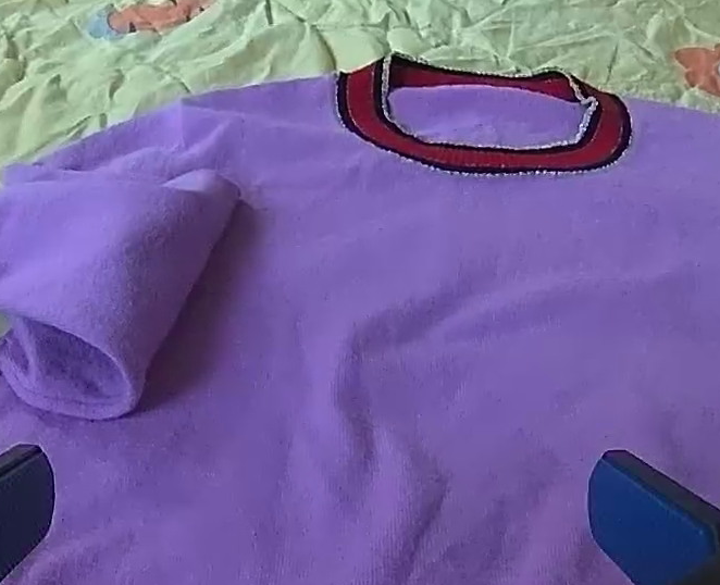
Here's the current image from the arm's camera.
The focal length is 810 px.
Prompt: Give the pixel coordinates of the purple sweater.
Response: (390,320)

